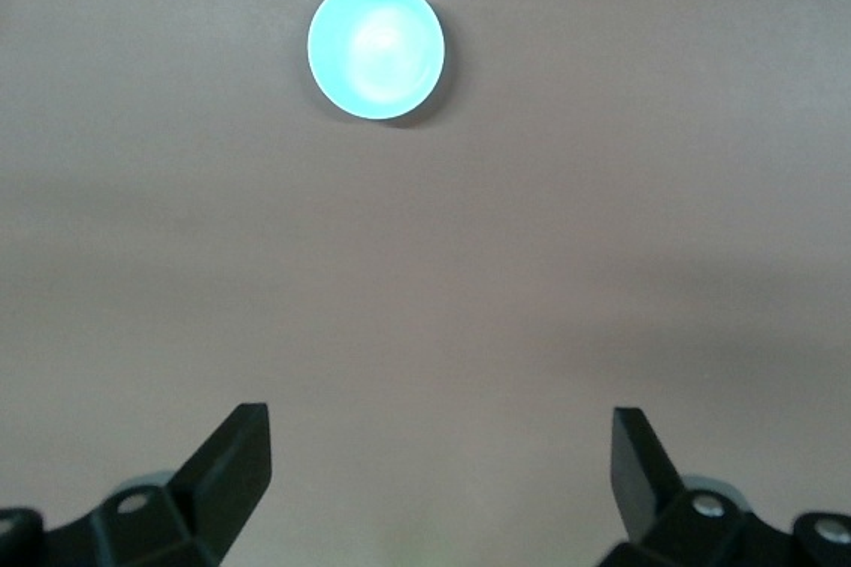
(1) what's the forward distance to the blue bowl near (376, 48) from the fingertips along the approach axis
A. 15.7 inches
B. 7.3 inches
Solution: A
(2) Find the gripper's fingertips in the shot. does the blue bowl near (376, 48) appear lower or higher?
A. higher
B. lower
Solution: A
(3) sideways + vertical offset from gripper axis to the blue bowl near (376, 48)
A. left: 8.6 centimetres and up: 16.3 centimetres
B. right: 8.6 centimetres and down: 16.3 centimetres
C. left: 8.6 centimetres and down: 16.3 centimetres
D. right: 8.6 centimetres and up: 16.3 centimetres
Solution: A
